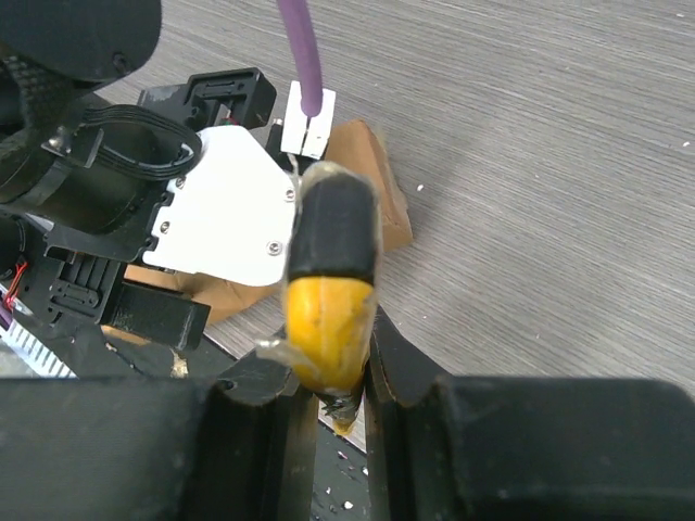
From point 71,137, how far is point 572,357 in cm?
29.5

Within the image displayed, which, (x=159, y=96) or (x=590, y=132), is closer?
(x=159, y=96)

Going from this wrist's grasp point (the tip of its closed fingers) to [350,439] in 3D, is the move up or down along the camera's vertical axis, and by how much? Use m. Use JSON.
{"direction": "down", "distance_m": 0.113}

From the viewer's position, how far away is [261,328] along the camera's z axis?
34.4 cm

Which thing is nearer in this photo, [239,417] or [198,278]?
[239,417]

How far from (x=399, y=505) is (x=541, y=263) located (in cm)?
25.9

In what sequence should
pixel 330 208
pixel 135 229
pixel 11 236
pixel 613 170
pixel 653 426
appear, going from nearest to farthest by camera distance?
pixel 653 426, pixel 330 208, pixel 135 229, pixel 613 170, pixel 11 236

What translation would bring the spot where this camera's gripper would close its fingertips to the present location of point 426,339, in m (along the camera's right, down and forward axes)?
(0.058, 0.039, 0.155)

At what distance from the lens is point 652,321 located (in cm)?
26.4

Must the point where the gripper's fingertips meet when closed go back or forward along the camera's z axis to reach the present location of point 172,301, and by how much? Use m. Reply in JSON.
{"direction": "forward", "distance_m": 0.043}

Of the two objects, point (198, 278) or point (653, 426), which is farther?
point (198, 278)

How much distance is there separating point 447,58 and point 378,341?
0.973 ft

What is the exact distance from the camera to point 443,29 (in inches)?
13.14

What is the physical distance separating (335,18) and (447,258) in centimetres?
23.1

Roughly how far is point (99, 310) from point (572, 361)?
0.28 meters

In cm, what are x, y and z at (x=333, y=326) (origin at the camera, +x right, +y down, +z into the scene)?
(-0.2, 1.1, 6.8)

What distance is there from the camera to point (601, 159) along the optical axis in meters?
0.29

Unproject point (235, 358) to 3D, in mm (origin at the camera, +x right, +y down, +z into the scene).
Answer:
(-94, 81, 348)

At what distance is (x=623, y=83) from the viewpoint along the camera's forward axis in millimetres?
289

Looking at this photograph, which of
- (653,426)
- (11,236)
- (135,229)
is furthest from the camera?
(11,236)

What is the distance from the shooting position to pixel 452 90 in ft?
1.06

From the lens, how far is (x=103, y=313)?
0.656 feet

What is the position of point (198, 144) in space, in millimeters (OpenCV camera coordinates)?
(-63, -48, 178)

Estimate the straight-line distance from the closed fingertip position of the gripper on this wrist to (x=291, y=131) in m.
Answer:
0.07

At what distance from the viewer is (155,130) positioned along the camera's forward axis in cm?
17.9

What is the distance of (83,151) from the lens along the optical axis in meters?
0.15

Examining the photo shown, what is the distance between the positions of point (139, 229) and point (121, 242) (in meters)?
0.01
